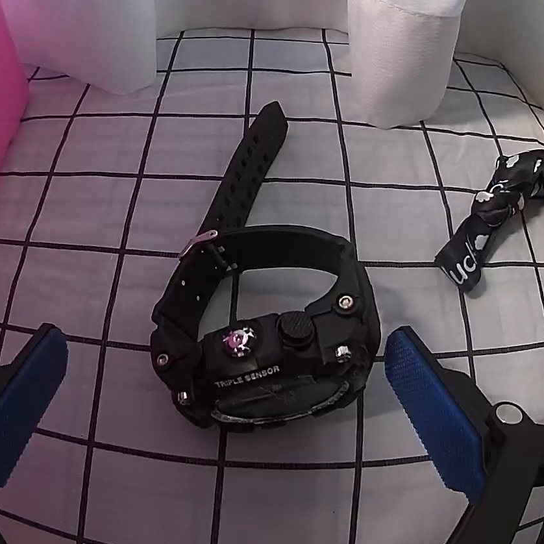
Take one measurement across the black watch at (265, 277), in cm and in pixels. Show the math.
Real size ≈ 6.2 cm
Edges: (150, 339), (341, 237)
Size in the image = sqrt((341 - 150)^2 + (339 - 237)^2) = 217 px
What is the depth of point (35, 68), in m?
0.231
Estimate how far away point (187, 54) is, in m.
0.228
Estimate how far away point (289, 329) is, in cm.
8.5
